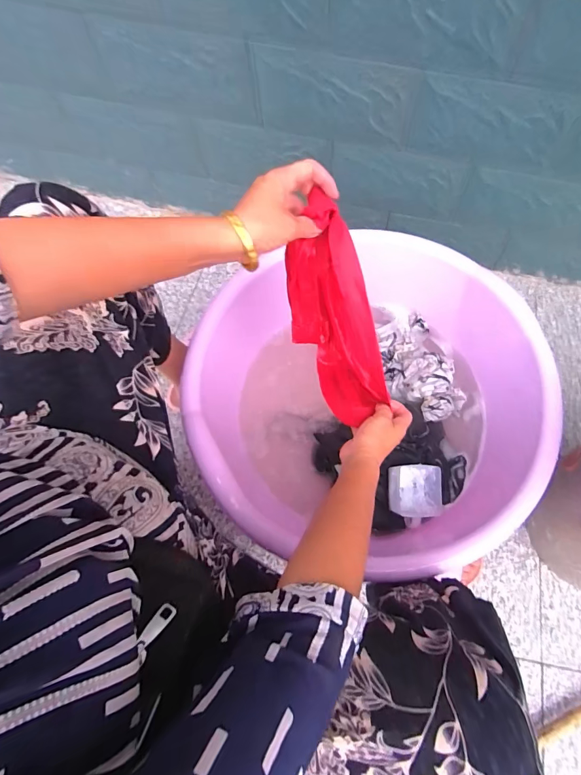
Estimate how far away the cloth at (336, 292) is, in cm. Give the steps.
Endpoints: (307, 196), (359, 425)
Physical size ~ 30.0 cm
Size in the image = sqrt((359 - 307)**2 + (425 - 196)**2) = 235 px
Focal length ~ 380 px
Distance from the camera = focal length * physical size / size in the image = 380 * 30.0 / 235 = 48.5 cm
